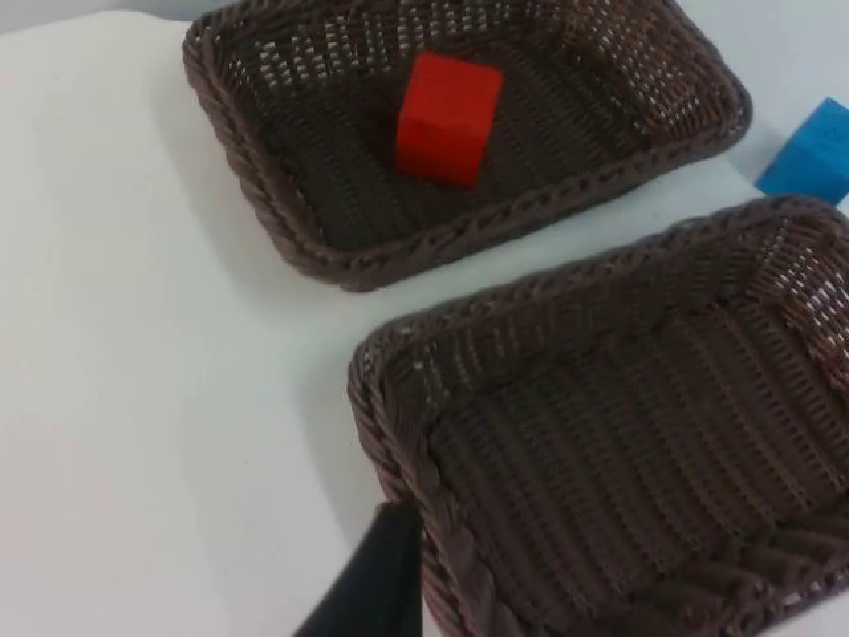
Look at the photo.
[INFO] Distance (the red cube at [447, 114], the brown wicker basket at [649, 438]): 8.1 in
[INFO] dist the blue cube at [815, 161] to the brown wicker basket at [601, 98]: 5.3 in
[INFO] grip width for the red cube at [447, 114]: 1.9 in
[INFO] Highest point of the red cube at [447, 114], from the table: 2.8 in
